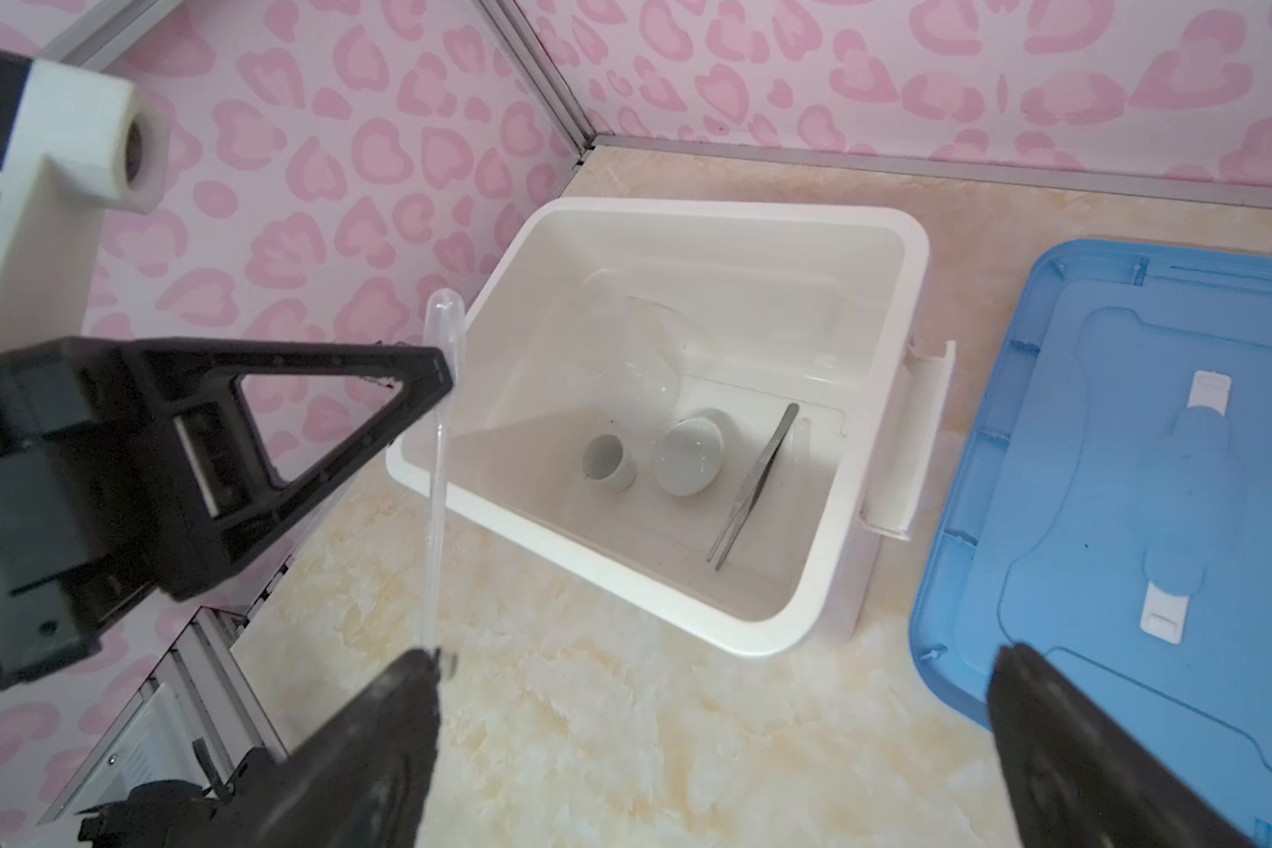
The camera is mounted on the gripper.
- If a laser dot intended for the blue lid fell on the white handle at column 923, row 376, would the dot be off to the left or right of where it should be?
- Left
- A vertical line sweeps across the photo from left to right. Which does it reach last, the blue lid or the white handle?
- The blue lid
